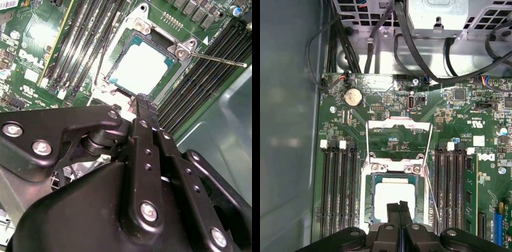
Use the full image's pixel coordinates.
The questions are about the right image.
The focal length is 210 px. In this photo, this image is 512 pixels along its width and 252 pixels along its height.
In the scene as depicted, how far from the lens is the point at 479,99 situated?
242 millimetres

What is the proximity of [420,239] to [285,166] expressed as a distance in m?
0.125

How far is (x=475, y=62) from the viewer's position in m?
0.260

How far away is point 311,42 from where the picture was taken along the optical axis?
21.2 cm

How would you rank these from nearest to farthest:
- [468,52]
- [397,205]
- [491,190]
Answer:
[397,205], [491,190], [468,52]

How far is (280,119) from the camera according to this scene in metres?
0.160

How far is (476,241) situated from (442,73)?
202 mm

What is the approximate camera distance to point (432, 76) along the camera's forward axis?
218 millimetres

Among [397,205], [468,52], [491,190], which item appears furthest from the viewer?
[468,52]

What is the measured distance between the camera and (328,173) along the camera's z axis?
0.230 metres

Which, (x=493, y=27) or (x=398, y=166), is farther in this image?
(x=493, y=27)

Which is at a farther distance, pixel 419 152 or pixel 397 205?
pixel 419 152

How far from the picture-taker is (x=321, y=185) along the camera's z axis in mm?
233

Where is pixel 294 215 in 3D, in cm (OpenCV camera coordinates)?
(-8.4, 8.3, 19.0)

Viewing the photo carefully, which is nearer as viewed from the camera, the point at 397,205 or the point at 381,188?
the point at 397,205

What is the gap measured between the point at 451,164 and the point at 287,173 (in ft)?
0.541

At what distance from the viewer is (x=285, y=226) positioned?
174 millimetres

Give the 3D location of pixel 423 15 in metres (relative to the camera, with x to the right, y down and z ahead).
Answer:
(0.030, -0.088, 0.166)

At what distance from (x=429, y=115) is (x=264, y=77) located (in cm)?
16.8

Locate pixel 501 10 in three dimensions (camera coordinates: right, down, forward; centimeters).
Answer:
(12.2, -12.2, 21.9)

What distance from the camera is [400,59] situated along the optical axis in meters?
0.261

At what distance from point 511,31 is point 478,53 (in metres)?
0.047

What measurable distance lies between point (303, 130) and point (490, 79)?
21.6 cm
